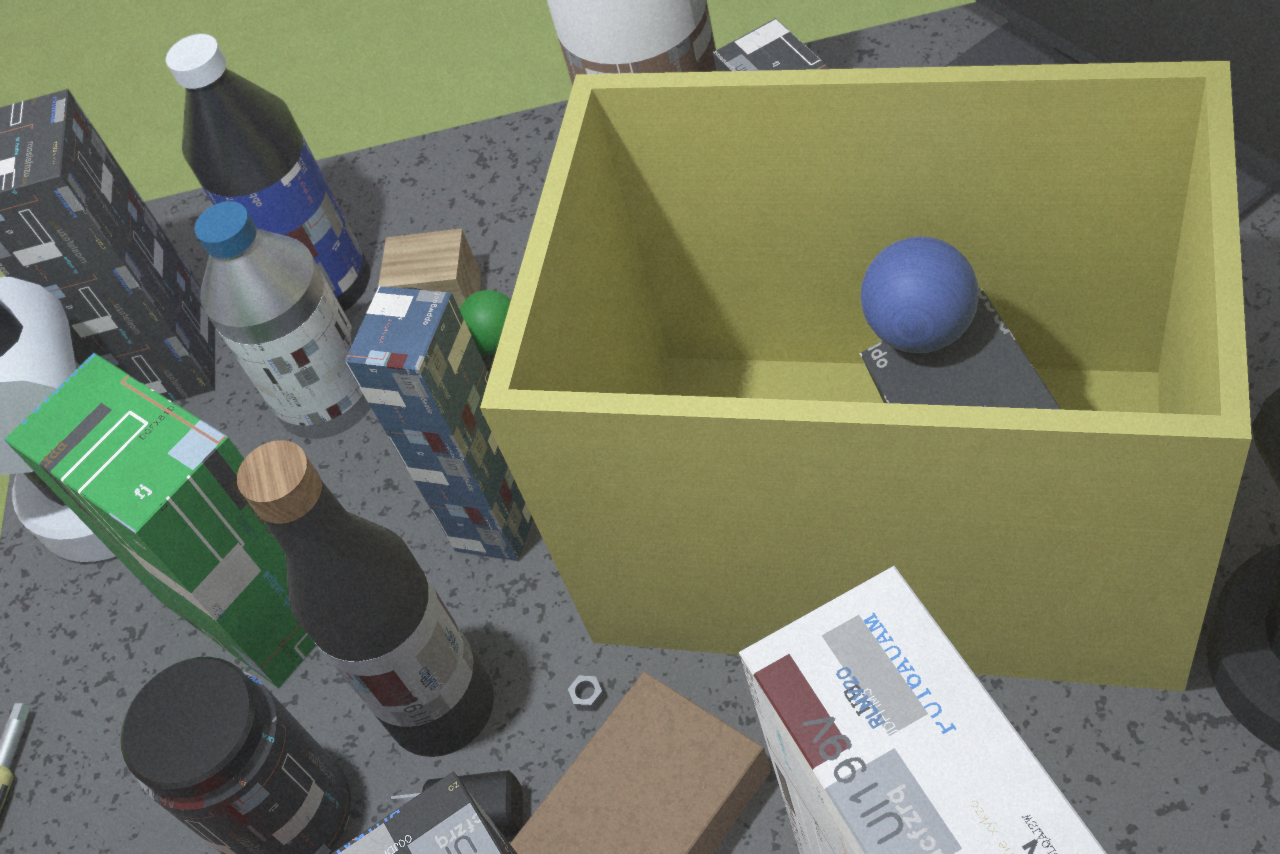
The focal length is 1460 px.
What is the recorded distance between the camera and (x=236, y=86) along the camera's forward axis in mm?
837

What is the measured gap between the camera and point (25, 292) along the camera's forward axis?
0.81 meters

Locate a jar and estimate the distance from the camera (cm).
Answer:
(233, 762), 65.0 cm

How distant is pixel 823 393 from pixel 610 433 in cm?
26.8

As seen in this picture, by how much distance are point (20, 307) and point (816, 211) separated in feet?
1.42

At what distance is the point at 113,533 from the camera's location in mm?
732

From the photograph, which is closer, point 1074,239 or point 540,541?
point 1074,239

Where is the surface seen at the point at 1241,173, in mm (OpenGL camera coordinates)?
(359, 151, -873)

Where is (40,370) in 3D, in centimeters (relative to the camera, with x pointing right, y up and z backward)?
(-31.7, 3.0, -77.5)

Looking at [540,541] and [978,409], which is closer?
[978,409]

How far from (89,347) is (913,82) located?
52.3cm

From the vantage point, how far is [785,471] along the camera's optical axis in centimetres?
61.0

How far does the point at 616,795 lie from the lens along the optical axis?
0.70m

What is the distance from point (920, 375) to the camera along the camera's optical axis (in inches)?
28.67

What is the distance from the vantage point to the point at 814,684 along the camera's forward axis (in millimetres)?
436

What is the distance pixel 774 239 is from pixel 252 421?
36.0cm

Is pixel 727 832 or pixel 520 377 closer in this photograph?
pixel 520 377

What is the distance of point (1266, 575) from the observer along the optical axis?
0.70m
